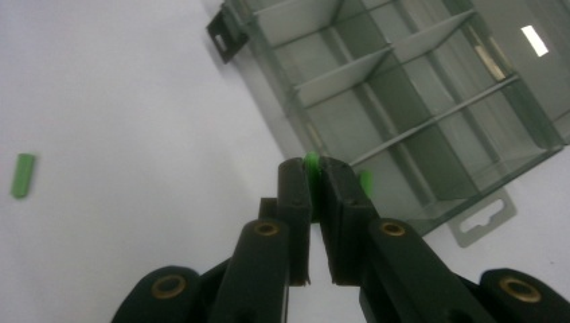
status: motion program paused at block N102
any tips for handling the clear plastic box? hold it gently by its sturdy outer edges and avoid pressing on the thin dividers.
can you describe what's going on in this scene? a dark two-fingered gripper is reaching in from the bottom, with something green at its fingertips. a see-through divided container sits at the upper right, and a little green piece lies off to the left on a plain white surface.
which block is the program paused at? it's paused at block N102.
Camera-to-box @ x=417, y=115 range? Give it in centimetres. 16.8 cm.
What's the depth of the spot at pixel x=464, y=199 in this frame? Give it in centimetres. 16.1 cm.
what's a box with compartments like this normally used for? sorting and storing small parts
